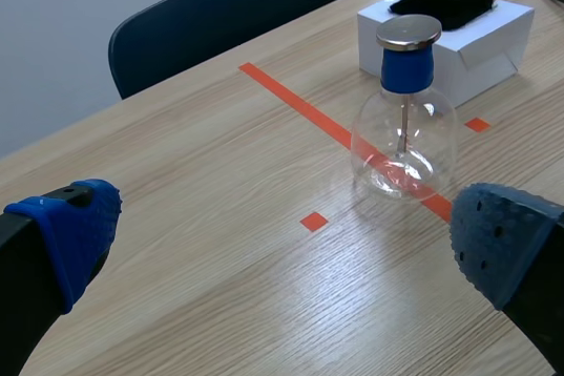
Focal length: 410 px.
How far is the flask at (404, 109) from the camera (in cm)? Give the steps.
Physical size ≈ 15.8 cm
Edges: (404, 16), (404, 201)
Size in pixels = 201 − 16 = 185 px
Depth = focal length × physical size / size in pixels = 410 × 15.8 / 185 = 35.0 cm
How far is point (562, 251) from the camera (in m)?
0.08
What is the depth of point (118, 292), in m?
0.39
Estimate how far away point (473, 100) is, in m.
0.47
